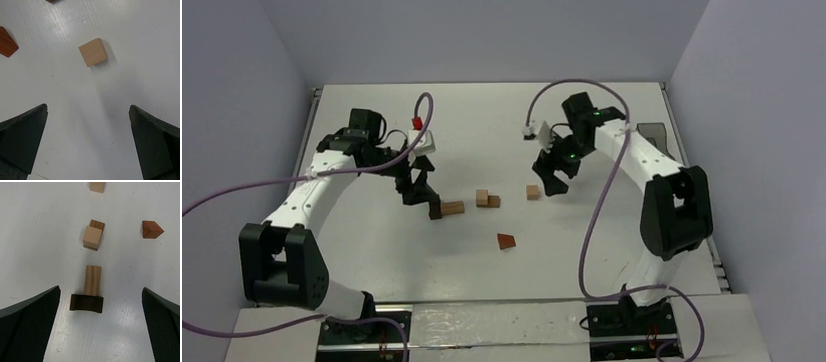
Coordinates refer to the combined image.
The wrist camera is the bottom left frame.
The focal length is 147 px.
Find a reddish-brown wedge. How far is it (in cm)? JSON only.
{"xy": [152, 229], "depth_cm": 29.0}
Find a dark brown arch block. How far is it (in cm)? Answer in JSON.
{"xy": [86, 303], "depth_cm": 28.1}
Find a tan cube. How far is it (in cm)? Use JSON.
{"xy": [91, 237], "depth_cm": 27.0}
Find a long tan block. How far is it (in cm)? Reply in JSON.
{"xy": [92, 280], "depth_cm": 29.0}
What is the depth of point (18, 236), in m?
0.300
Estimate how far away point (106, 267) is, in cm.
31.0
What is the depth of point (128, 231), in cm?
32.5
